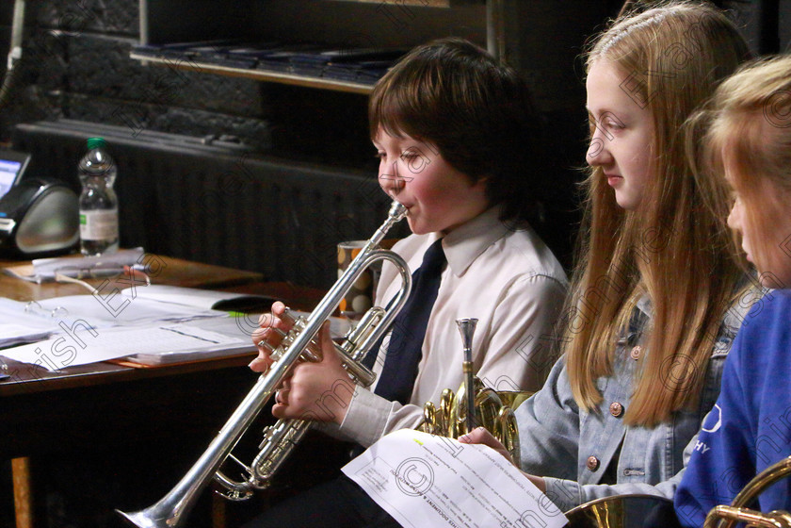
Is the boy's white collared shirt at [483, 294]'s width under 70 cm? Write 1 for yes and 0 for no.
1

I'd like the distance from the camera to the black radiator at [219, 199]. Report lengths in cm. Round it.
365 cm

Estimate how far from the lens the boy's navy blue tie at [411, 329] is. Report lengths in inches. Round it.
105 in

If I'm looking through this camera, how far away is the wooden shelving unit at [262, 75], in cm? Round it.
328 cm

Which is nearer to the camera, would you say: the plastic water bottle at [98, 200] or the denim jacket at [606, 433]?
the denim jacket

